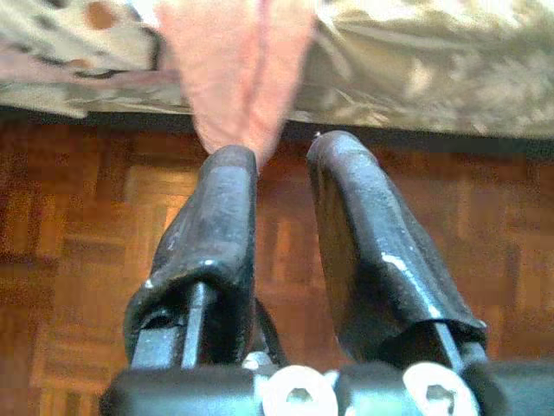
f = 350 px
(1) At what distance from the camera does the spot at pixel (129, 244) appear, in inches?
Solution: 30.0
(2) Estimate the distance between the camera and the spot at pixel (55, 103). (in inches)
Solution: 21.9
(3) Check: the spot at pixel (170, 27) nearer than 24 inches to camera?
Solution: Yep
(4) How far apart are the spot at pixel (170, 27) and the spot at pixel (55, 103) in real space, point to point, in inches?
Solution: 13.1
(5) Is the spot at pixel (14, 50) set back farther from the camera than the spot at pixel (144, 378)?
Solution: Yep
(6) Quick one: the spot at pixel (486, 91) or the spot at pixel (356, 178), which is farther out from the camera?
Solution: spot at pixel (486, 91)
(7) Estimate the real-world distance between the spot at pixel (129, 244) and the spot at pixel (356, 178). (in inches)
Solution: 30.6
